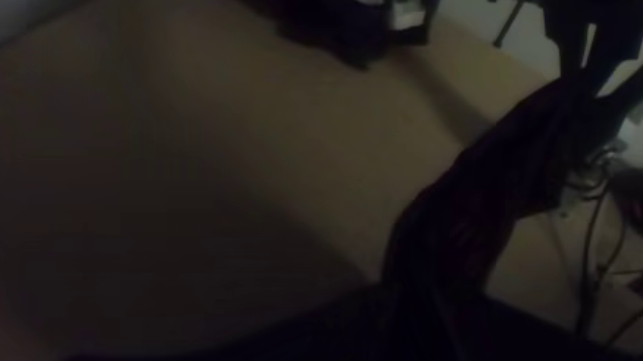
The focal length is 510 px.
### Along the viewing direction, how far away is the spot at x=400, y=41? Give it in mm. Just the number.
714

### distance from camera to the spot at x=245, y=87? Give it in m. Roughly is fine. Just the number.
0.62

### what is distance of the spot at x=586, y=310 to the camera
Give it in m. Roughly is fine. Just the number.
0.51

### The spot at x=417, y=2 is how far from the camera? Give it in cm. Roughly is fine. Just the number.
68

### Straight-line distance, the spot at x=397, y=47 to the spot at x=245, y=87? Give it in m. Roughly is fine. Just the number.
0.27

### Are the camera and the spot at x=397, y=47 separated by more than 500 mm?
Yes.

